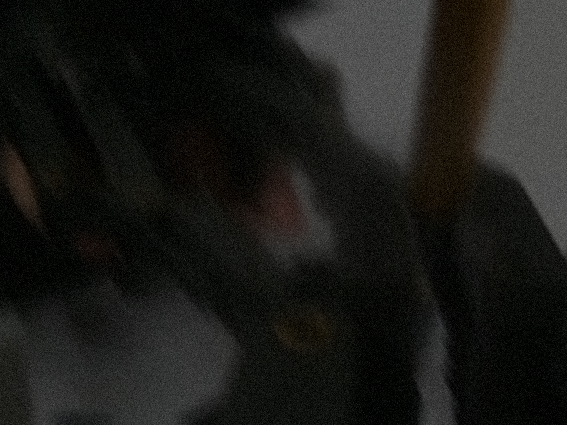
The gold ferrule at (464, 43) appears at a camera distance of 3.0 inches.
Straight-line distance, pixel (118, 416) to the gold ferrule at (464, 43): 11.3 inches.
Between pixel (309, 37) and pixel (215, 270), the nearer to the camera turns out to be pixel (215, 270).
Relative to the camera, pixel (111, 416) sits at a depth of 12.9 inches.
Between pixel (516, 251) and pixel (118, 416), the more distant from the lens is pixel (118, 416).
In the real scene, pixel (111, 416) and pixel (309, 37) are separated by 12.0 inches, point to point.
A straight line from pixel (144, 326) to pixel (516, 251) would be 11.8 inches long.
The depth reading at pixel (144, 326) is 14.2 inches.
